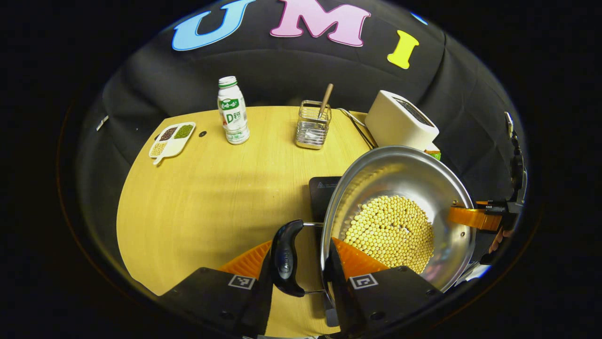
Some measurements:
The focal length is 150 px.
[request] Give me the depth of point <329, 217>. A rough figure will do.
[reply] ~5 inches
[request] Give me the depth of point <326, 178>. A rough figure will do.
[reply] ~10 inches
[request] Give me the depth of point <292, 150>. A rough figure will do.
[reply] ~14 inches
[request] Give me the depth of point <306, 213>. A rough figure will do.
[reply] ~10 inches
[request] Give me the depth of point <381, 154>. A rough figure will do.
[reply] ~7 inches
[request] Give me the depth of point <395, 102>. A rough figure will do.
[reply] ~12 inches
